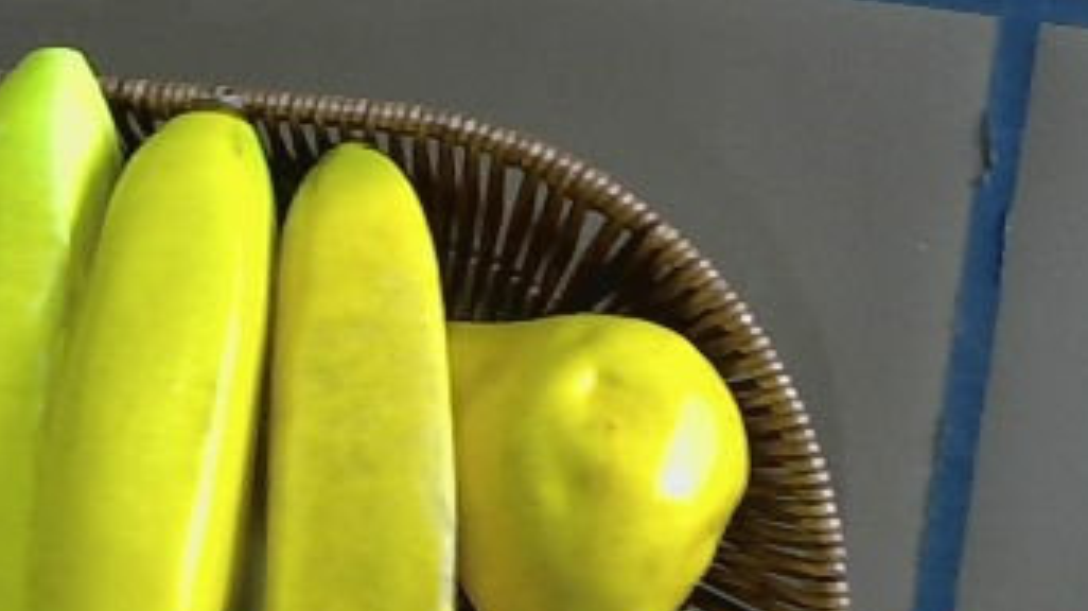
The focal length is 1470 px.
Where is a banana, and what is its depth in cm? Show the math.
Pixel: (364, 517)
Endpoints: (270, 526), (454, 538)
Apparent size = sqrt((454 - 270)^2 + (538 - 526)^2) = 184 px
True size ≈ 3.7 cm
Depth = focal length * true size / apparent size = 1470 * 3.7 / 184 = 29.6 cm
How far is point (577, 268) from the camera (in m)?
0.359
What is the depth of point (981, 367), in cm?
36.7
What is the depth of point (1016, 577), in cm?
36.5
